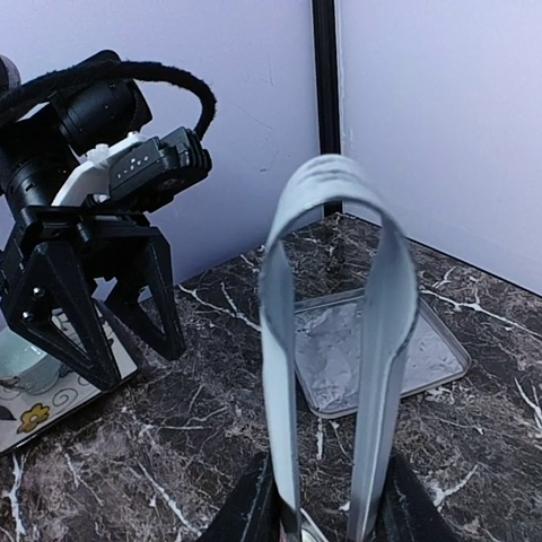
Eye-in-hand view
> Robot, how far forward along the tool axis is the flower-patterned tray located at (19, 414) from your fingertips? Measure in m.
0.164 m.
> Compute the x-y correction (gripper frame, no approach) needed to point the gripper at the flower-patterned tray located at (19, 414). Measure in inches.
Left: 14.3 in, then down: 8.2 in.
